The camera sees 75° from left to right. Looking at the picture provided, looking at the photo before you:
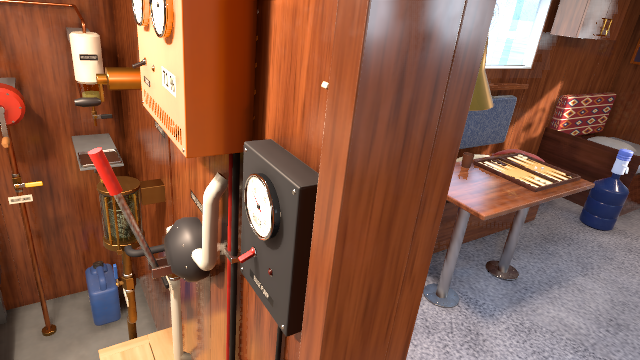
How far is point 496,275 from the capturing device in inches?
110.85

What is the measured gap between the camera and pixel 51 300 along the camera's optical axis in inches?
87.00

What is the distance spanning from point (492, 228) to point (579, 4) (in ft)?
6.353

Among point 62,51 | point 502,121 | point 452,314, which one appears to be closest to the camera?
point 62,51

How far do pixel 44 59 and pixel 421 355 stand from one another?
2230 millimetres

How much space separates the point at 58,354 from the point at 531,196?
2.452 meters

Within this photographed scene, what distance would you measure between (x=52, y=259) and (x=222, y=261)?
1.620 meters

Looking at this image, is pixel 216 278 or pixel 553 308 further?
pixel 553 308

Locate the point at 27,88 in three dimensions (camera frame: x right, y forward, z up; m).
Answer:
(-1.259, 1.796, 0.394)

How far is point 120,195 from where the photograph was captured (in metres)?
0.974

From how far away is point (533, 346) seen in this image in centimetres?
226.1

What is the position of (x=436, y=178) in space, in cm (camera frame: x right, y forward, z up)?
(11.6, 41.5, 0.1)

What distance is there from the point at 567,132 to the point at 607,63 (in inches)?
34.36

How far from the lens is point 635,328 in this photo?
2.481m

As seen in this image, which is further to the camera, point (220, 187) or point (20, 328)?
point (20, 328)

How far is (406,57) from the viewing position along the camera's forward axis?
33.1cm

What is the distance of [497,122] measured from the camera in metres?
3.596

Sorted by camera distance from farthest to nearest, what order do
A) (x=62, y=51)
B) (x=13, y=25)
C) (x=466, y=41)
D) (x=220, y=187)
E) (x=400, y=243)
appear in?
(x=62, y=51), (x=13, y=25), (x=220, y=187), (x=400, y=243), (x=466, y=41)

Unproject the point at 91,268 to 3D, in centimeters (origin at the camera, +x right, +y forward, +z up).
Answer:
(-117.1, 213.8, -45.4)

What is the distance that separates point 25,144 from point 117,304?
867 millimetres

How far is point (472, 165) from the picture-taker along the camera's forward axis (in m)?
2.577

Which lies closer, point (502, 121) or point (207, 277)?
point (207, 277)

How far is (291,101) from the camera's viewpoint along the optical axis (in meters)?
0.609
